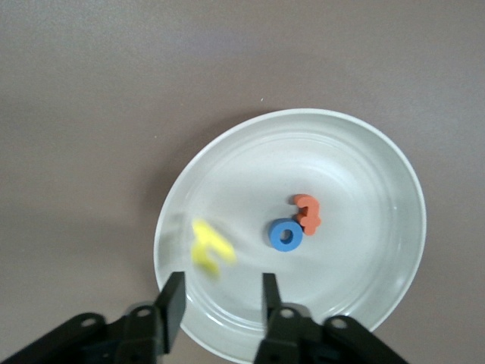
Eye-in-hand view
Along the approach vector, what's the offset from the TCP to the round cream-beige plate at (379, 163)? 54 millimeters
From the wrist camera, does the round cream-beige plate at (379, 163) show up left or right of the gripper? right
